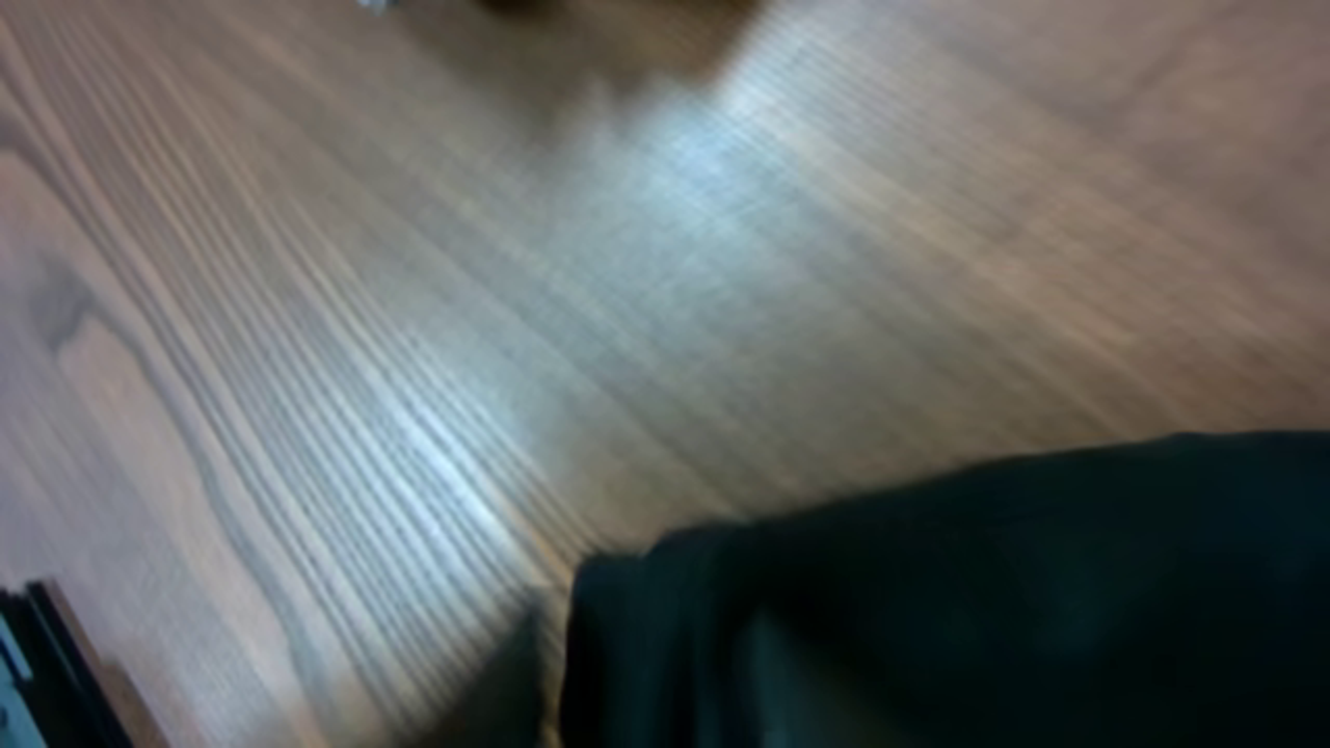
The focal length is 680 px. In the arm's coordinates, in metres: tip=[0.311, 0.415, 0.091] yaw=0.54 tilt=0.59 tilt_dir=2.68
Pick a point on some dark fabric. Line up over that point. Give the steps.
Dark fabric: at (1065, 599)
Where the gripper would land: (780, 519)
Gap right in the picture ≈ 0.068 m
Gap up in the picture ≈ -0.014 m
Picture right, in the arm's axes = (cos(yaw), sin(yaw)) = (cos(0.54), sin(0.54)) = (0.858, 0.514)
Picture up, in the arm's axes = (-sin(yaw), cos(yaw)) = (-0.514, 0.858)
Move = gap right × picture right + gap up × picture up = 0.068 × (0.858, 0.514) + (-0.014) × (-0.514, 0.858) = (0.066, 0.023) m
New position = tip + move = (0.311, 0.415) + (0.066, 0.023) = (0.377, 0.438) m
Length of the move = √(0.066² + 0.023²) = 0.070 m
Already lined up (within 0.02 m)? 0.070 ≥ 0.02, so no
